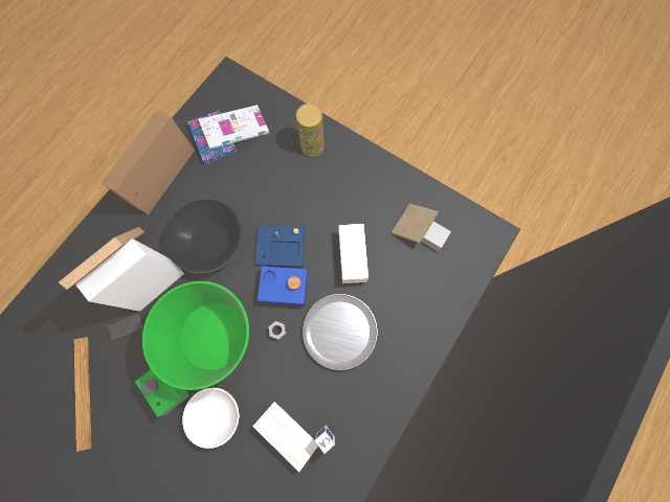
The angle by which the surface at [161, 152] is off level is 90°.
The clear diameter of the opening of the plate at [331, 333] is 150 millimeters.
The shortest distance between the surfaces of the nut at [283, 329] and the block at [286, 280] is 37 millimeters.
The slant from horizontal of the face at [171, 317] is 76°.
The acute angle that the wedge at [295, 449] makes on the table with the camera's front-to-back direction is 48°.
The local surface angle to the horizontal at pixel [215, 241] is 0°.
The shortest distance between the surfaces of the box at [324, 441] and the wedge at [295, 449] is 9 millimeters.
